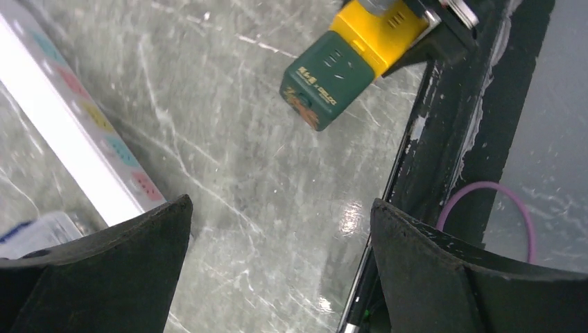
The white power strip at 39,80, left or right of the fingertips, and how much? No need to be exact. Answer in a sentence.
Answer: The lateral shift required before the jaws line up with the white power strip at 39,80 is 20cm to the left.
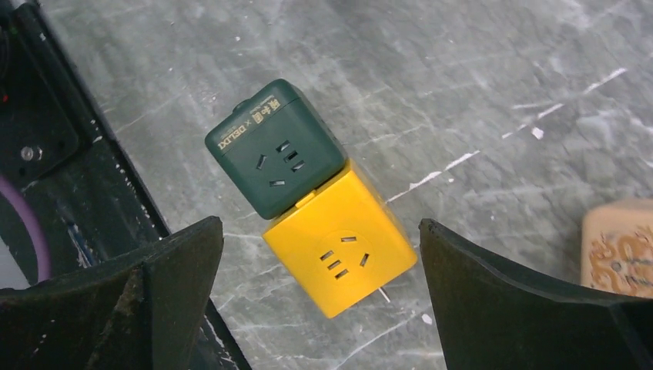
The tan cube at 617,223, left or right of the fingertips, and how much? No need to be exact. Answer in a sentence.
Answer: The lateral shift required before the jaws line up with the tan cube at 617,223 is 15cm to the right.
